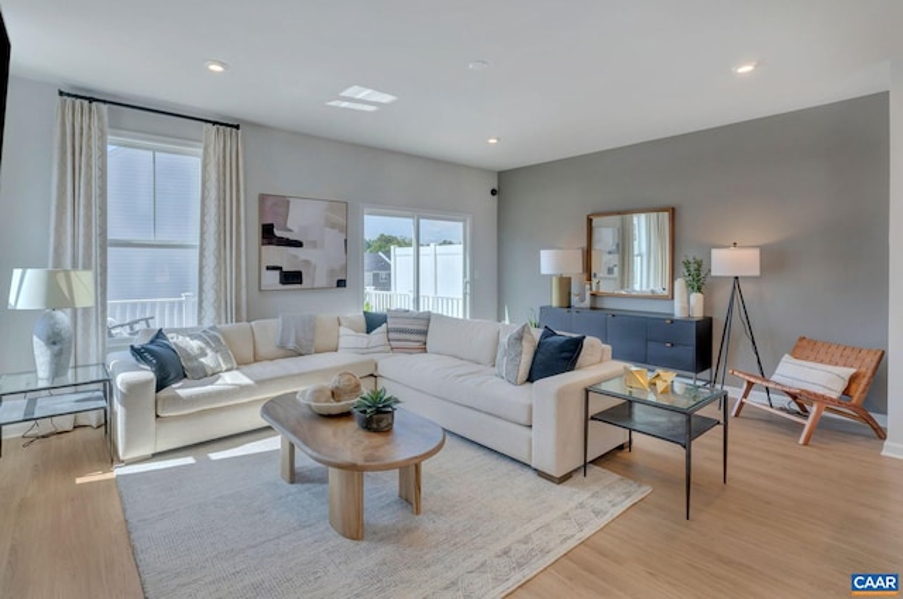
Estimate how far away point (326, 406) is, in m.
2.627
